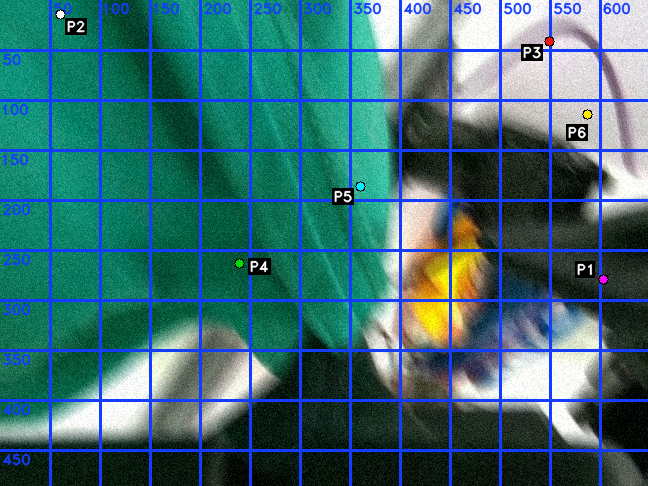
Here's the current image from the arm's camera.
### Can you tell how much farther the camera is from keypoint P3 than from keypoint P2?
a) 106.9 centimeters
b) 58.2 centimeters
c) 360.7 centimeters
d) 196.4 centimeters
b

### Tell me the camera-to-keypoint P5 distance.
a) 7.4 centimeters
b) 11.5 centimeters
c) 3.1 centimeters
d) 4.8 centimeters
b

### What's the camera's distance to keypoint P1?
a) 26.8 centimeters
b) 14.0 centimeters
b

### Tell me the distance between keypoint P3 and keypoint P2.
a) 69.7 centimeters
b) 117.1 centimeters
a

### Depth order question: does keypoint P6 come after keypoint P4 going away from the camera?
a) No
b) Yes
b

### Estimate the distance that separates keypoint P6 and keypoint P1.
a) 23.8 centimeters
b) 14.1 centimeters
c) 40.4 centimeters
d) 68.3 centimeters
d

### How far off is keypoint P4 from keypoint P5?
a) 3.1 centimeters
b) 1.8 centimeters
a

